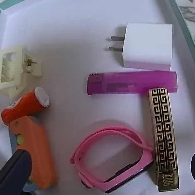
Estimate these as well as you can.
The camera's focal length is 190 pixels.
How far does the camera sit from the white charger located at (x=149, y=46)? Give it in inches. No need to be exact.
Depth: 6 inches.
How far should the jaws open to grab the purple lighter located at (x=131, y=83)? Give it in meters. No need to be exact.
About 0.02 meters.
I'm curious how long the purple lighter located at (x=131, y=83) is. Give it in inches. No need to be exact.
Roughly 3 inches at its longest.
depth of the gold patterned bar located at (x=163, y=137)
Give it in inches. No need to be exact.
The depth is 5 inches.
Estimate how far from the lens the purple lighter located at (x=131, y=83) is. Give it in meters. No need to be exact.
Roughly 0.16 meters.
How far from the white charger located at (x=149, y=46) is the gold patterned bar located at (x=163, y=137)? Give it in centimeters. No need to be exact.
The distance is about 7 centimeters.
